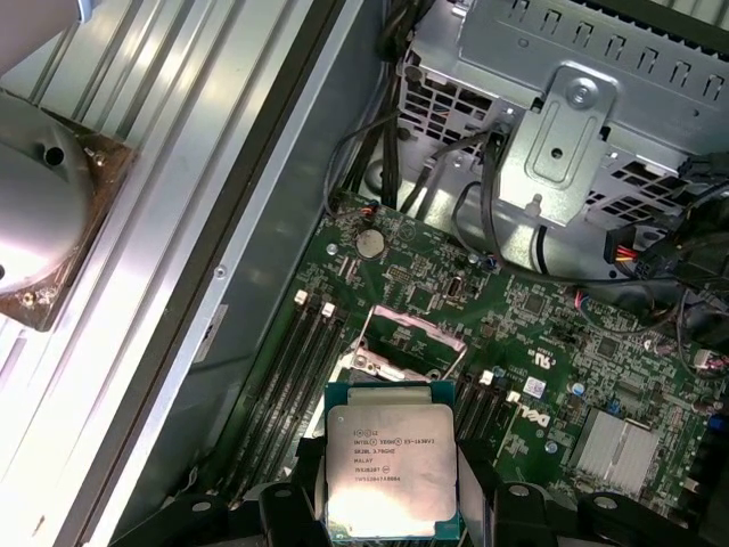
Question: Which of pixel (720, 176) and the cpu near (390, 467) is the camera farther from?
(1) pixel (720, 176)
(2) the cpu near (390, 467)
Answer: (1)

Question: Which of pixel (637, 129) and pixel (497, 400) is the camera farther from?
(1) pixel (497, 400)
(2) pixel (637, 129)
Answer: (1)

Question: Which of pixel (412, 189) and pixel (590, 96) is the camera farther from?
(1) pixel (412, 189)
(2) pixel (590, 96)
Answer: (1)

Question: I'd like the distance from the camera to pixel (240, 474).
(1) 12.2 inches
(2) 22.7 inches
Answer: (1)

Question: What's the depth to pixel (123, 388)?
(1) 7.2 inches
(2) 44.4 inches
(3) 24.2 inches
(4) 13.2 inches
Answer: (4)

Question: How much distance lies between pixel (240, 474) and the cpu near (390, 467), point to point?
(1) 5.3 inches
(2) 8.1 inches
Answer: (2)

